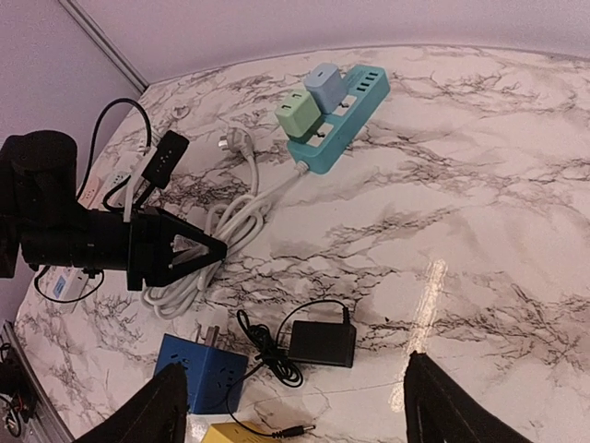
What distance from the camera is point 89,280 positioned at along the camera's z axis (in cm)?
44.2

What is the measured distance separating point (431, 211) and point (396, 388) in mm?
159

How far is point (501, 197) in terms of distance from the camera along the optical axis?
0.821 feet

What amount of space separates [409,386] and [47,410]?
56.5cm

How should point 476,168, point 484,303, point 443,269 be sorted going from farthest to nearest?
1. point 476,168
2. point 443,269
3. point 484,303

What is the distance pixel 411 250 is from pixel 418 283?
3.2 cm

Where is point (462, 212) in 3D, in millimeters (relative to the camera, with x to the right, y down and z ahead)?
(160, -6, 262)

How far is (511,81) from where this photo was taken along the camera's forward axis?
0.991 feet

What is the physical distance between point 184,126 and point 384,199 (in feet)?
1.287

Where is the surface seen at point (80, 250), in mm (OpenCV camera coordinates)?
(-184, 27, 241)

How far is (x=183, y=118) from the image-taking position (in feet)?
1.814

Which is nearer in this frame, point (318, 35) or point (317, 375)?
point (317, 375)

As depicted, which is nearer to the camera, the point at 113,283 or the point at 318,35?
the point at 113,283

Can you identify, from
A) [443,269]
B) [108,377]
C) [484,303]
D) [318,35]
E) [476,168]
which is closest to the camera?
[484,303]

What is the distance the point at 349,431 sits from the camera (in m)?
0.212

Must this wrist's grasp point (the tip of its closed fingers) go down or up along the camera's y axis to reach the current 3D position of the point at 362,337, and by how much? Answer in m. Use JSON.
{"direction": "down", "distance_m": 0.046}

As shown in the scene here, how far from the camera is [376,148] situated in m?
0.337

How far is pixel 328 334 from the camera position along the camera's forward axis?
23.6 centimetres

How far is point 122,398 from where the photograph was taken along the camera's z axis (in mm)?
310

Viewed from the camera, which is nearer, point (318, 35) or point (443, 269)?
point (443, 269)

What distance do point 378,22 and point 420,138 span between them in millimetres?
241

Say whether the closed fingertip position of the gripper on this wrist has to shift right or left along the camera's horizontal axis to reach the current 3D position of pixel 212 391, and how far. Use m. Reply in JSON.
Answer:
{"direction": "left", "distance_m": 0.063}

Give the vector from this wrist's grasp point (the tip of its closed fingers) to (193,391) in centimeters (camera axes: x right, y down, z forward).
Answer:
(-7.6, 8.3, 12.5)

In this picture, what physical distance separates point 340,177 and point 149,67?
671mm

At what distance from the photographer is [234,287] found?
324 mm

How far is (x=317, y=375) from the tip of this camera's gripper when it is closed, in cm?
17.4

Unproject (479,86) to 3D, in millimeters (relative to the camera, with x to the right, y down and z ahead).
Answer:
(236, -164, 319)
